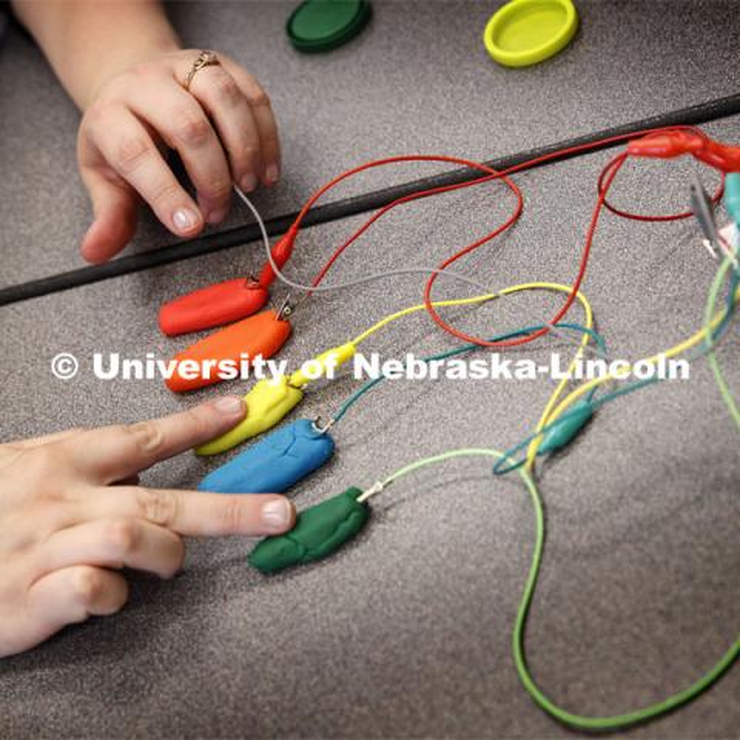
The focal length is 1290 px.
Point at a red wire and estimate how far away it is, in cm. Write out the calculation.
Pixel: (511, 219)
Edges: (292, 228), (720, 188)
Size in pixels = √((720 - 292)² + (228 - 188)²) = 430 px
Physical size ≈ 17.6 cm
Distance from the camera = focal length × physical size / size in pixels = 1290 × 17.6 / 430 = 52.8 cm
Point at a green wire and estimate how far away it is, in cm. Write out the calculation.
Pixel: (461, 352)
Edges: (332, 417), (594, 330)
Size in pixels = √((594 - 332)² + (417 - 330)²) = 276 px
Physical size ≈ 10.7 cm
Distance from the camera = focal length × physical size / size in pixels = 1290 × 10.7 / 276 = 50.0 cm
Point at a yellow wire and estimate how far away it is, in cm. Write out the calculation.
Pixel: (480, 301)
Edges: (292, 378), (591, 326)
Size in pixels = √((591 - 292)² + (378 - 326)²) = 303 px
Physical size ≈ 11.5 cm
Distance from the camera = focal length × physical size / size in pixels = 1290 × 11.5 / 303 = 49.0 cm
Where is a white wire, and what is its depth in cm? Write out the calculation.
Pixel: (346, 284)
Edges: (262, 241), (494, 290)
Size in pixels = √((494 - 262)² + (290 - 241)²) = 237 px
Physical size ≈ 9.8 cm
Distance from the camera = focal length × physical size / size in pixels = 1290 × 9.8 / 237 = 53.3 cm
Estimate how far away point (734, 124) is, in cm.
52.4
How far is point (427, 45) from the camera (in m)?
0.615
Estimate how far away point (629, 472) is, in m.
0.452
